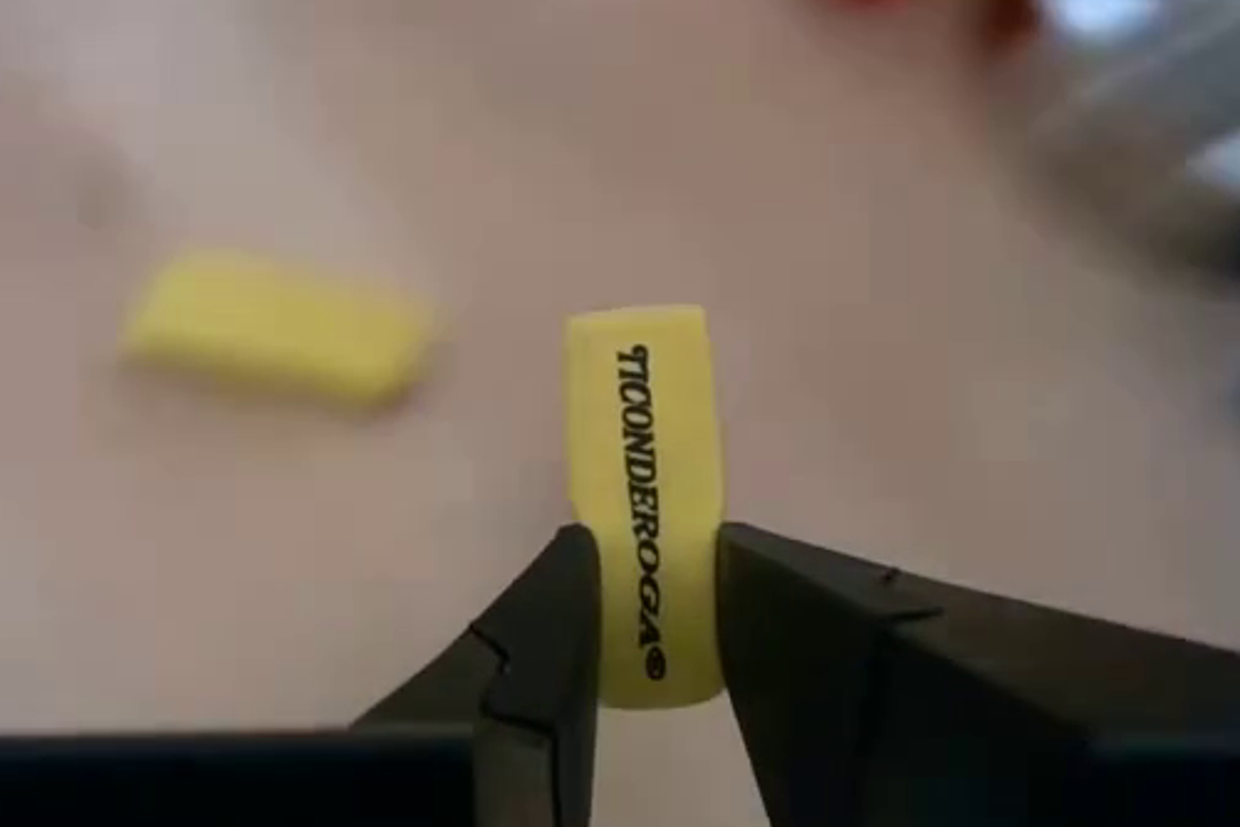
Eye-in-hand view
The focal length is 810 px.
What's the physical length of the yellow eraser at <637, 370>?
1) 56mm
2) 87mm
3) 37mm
1
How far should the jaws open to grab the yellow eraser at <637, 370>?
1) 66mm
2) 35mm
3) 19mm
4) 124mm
3
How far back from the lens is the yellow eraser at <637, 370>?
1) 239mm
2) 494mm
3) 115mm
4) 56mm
3
